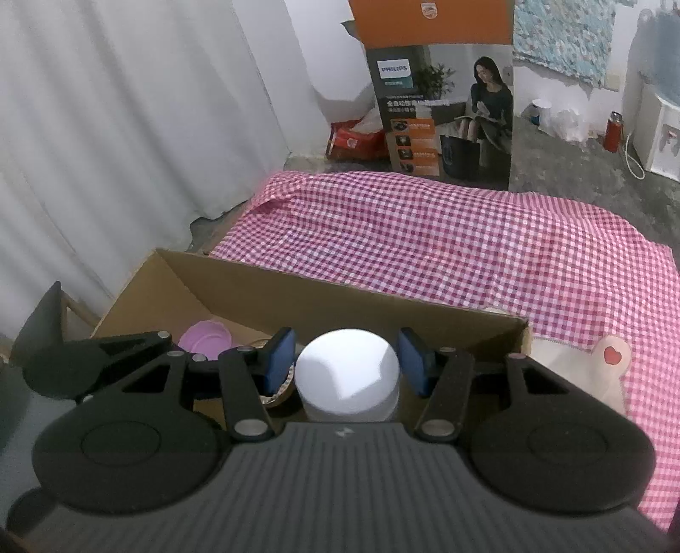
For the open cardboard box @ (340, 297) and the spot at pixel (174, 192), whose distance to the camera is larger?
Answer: spot at pixel (174, 192)
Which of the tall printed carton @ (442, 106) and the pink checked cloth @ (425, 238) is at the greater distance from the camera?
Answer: tall printed carton
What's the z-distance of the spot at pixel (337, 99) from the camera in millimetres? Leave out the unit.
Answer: 1387
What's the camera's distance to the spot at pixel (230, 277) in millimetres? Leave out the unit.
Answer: 252
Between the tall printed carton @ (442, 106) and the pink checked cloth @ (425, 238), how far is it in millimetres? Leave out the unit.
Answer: 792
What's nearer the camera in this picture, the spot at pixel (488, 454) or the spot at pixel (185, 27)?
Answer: spot at pixel (488, 454)
